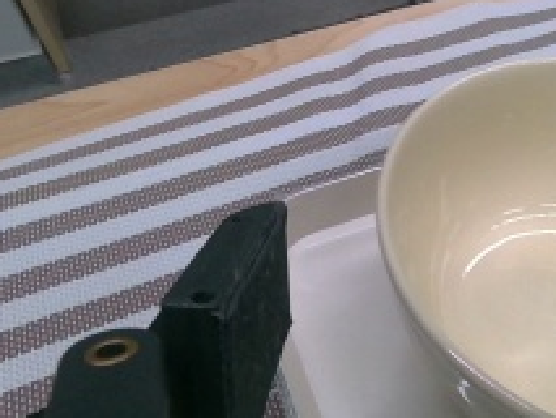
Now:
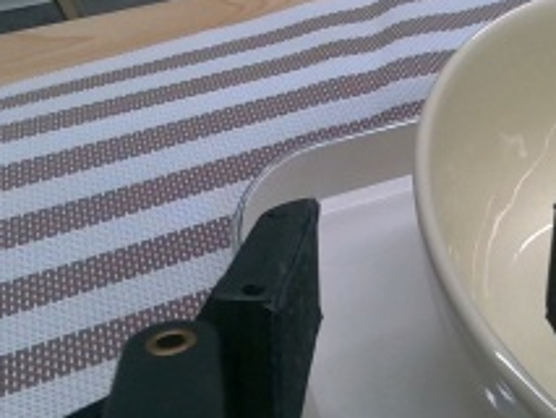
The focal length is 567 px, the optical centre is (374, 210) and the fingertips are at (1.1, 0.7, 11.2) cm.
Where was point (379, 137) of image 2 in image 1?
[353, 181]
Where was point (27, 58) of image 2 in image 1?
[51, 123]
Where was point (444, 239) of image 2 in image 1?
[402, 263]
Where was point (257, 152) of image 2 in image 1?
[246, 200]
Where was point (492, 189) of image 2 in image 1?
[442, 219]
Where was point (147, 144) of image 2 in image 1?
[154, 198]
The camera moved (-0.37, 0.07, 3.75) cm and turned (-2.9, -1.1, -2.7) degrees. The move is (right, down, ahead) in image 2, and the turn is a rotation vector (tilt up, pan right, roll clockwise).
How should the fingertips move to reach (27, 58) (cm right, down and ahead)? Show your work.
Match in image 1: (51, 123)
Lens distortion: small
Without the rotation = (51, 123) rotated by (2.9, 1.1, 2.7) degrees = (67, 80)
Disparity in x = 67 − 27 = 40 px
Pixels from centre = 67 − 374 = -307 px
Depth = (focal length × move right − pixels from centre × move ahead) ÷ disparity = (567 × (-0.37) − (-307) × 3.75) ÷ 40 = (-209.79 − (-1151.25)) ÷ 40 = 941.46 ÷ 40 = 23.5 cm
Right of the camera ≈ -14.5 cm
Down from the camera ≈ -6.4 cm
Offset = (right, down, depth) − fingertips = (-14.5, -6.4, 23.5) − (1.1, 0.7, 11.2) = (-15.6, -7.1, 12.3) cm
Between the fingers? no
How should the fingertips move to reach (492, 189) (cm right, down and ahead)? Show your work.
Match in image 1: (442, 219)
Lens distortion: small
Without the rotation = (442, 219) rotated by (2.9, 1.1, 2.7) degrees = (453, 194)
Disparity in x = 453 − 492 = -39 px
Pixels from centre = 453 − 374 = 79 px
Depth = (focal length × move right − pixels from centre × move ahead) ÷ disparity = (567 × (-0.37) − 79 × 3.75) ÷ (-39) = (-209.79 − 296.25) ÷ (-39) = -506.04 ÷ (-39) = 13.0 cm
Right of the camera = (x − centre x) × depth ÷ focal length = (492 − 374) × 13.0 ÷ 567 = 2.7 cm
Down from the camera = (y − centre y) × depth ÷ focal length = (189 − 210) × 13.0 ÷ 567 = -0.5 cm
Offset = (right, down, depth) − fingertips = (2.7, -0.5, 13.0) − (1.1, 0.7, 11.2) = (1.6, -1.2, 1.8) cm
Between the fingers? no
